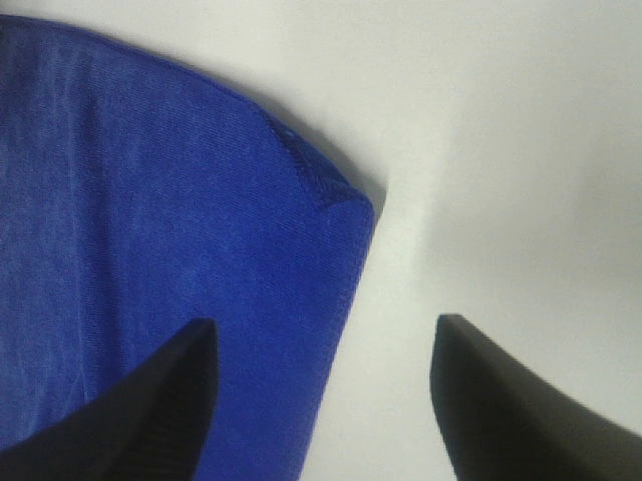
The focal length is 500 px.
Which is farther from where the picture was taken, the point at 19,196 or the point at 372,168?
the point at 19,196

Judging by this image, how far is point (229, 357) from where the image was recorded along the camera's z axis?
0.23 metres

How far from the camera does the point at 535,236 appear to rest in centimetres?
16.7

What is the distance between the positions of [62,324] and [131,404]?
241 millimetres

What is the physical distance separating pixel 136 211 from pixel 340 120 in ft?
0.38

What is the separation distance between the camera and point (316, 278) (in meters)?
0.20

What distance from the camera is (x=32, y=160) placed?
275 mm

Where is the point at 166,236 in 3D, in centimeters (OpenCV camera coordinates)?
(-7.4, 0.7, 24.1)

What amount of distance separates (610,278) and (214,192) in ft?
0.51

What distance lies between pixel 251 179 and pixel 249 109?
0.03 metres

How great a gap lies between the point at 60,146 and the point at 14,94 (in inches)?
1.67

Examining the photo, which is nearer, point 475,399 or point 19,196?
point 475,399

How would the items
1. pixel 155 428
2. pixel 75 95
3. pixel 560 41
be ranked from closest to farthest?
pixel 155 428 → pixel 560 41 → pixel 75 95

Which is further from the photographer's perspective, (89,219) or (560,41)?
(89,219)

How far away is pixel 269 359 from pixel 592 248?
135 millimetres

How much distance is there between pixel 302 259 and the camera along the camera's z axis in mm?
205

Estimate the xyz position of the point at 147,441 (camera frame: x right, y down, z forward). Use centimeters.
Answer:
(-2.7, 3.4, 7.9)

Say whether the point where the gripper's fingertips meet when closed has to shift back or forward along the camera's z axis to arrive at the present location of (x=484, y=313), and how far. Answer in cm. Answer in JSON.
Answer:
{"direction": "forward", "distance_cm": 5.9}

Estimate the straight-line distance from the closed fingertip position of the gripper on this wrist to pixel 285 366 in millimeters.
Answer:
103

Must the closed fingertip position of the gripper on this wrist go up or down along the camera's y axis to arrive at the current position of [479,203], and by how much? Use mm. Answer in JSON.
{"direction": "up", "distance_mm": 38}

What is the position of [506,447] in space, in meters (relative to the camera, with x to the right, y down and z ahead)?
(0.030, 0.036, 0.081)

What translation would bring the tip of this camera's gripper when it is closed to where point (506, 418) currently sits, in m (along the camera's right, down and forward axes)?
(0.029, 0.000, -0.039)

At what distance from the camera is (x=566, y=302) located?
16.4cm

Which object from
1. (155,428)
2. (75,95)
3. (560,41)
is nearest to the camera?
(155,428)

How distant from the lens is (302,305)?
209 millimetres

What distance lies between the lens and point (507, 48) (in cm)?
16.4

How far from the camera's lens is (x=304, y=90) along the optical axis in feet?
0.66
